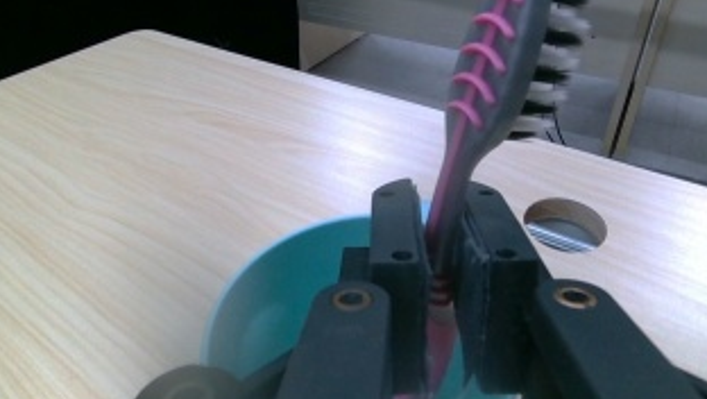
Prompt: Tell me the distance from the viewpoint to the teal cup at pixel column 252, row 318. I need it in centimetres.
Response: About 15.7 cm from the camera.

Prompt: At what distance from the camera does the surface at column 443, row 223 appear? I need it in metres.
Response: Maybe 0.093 m.

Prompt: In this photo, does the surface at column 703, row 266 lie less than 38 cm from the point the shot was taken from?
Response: Yes.

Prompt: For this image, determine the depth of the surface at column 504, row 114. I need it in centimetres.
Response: Its depth is about 8.2 cm.

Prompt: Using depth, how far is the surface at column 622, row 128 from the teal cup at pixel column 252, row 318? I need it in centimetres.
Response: It comes to 145.8 cm.

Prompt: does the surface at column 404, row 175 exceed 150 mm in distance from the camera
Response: Yes.

